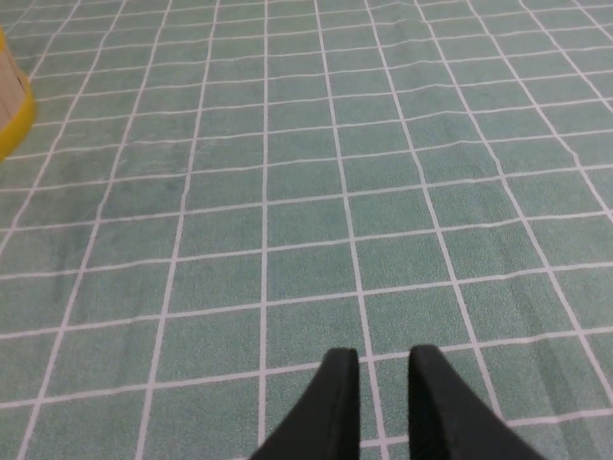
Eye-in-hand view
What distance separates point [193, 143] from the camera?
40.0cm
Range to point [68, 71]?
50.2cm
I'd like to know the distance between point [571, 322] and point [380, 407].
9.6cm
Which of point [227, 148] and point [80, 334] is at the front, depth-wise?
point [80, 334]
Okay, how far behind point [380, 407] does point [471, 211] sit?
8.2cm
